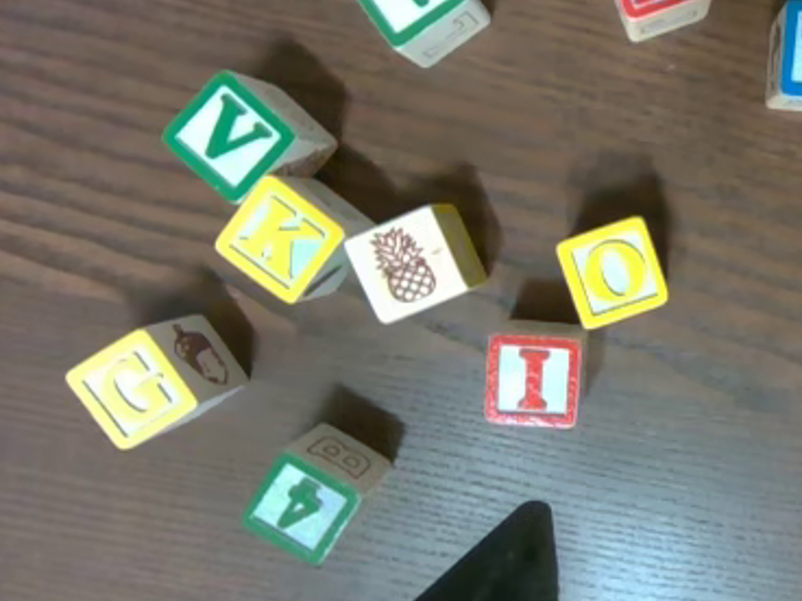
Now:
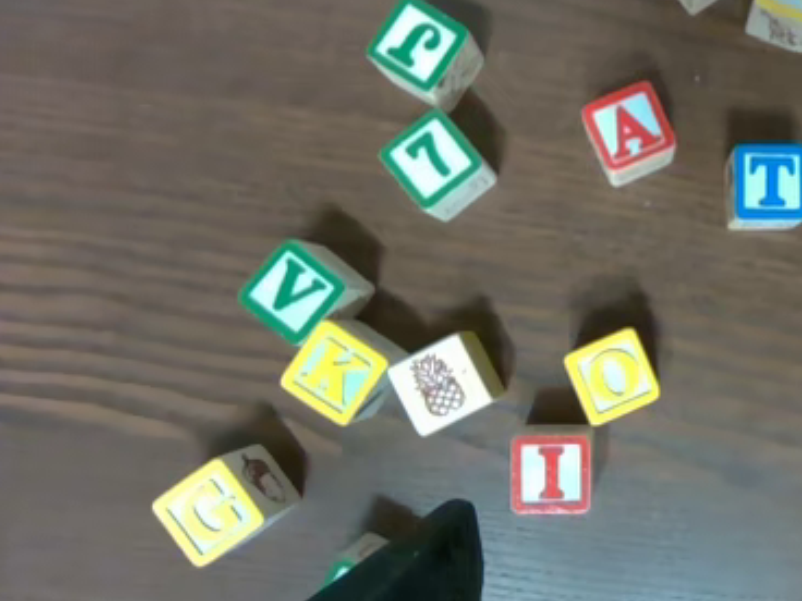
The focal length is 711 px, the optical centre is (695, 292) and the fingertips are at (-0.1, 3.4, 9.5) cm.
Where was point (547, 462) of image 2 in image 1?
[529, 366]
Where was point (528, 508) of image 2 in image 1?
[504, 417]
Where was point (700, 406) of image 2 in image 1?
[714, 315]
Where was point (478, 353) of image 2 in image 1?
[456, 231]
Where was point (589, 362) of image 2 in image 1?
[586, 254]
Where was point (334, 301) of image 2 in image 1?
[281, 153]
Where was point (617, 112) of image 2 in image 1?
out of view
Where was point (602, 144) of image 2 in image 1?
out of view
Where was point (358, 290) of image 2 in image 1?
[314, 143]
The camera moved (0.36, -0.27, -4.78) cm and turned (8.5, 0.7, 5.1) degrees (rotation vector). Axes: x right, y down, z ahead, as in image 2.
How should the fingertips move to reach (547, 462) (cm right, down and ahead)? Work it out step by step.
In image 1: (529, 366)
Lens distortion: small
Without the rotation = (529, 366) rotated by (-8.5, -0.7, -5.1) degrees = (527, 491)
Disparity in y = 491 - 462 = 29 px
Pixels from centre = 491 - 292 = 199 px
Depth = (focal length × move down - pixels from centre × move ahead) / disparity = (711 × (-0.27) - 199 × (-4.78)) / 29 = (-191.97 - (-951.22)) / 29 = 759.25 / 29 = 26.2 cm
Right of the camera = (x - centre x) × depth / focal length = (547 - 695) × 26.2 / 711 = -5.5 cm
Down from the camera = (y - centre y) × depth / focal length = (462 - 292) × 26.2 / 711 = 6.3 cm
From the fingertips = (right, down, depth) - fingertips = (-5.5, 6.3, 26.2) - (-0.1, 3.4, 9.5) = (-5.4, 2.9, 16.7) cm
If I closed now, would that point be between the fingertips? no
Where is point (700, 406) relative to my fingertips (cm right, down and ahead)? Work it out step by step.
In image 1: (714, 315)
Lens distortion: small
Without the rotation = (714, 315) rotated by (-8.5, -0.7, -5.1) degrees = (712, 420)
Disparity in y = 420 - 406 = 14 px
Pixels from centre = 420 - 292 = 128 px
Depth = (focal length × move down - pixels from centre × move ahead) / disparity = (711 × (-0.27) - 128 × (-4.78)) / 14 = (-191.97 - (-611.84)) / 14 = 419.87 / 14 = 30.0 cm
Right of the camera = (x - centre x) × depth / focal length = (700 - 695) × 30.0 / 711 = 0.2 cm
Down from the camera = (y - centre y) × depth / focal length = (406 - 292) × 30.0 / 711 = 4.8 cm
From the fingertips = (right, down, depth) - fingertips = (0.2, 4.8, 30.0) - (-0.1, 3.4, 9.5) = (0.3, 1.4, 20.5) cm
If I closed now, would that point be between the fingertips? no
